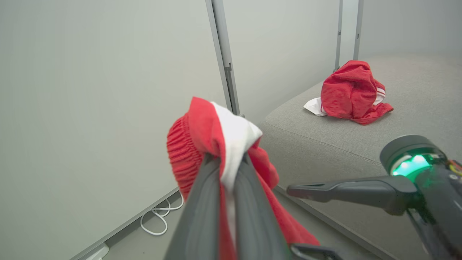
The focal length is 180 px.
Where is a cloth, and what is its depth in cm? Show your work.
Pixel: (352, 98)
Edge pixels: (329, 76), (364, 124)
Size in the image = √((364 − 329)² + (124 − 76)²) = 59 px
True size ≈ 15.0 cm
Depth = focal length × true size / size in the image = 180 × 15.0 / 59 = 45.8 cm
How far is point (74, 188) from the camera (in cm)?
52.3
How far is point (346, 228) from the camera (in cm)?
44.6
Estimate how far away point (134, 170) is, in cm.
62.7
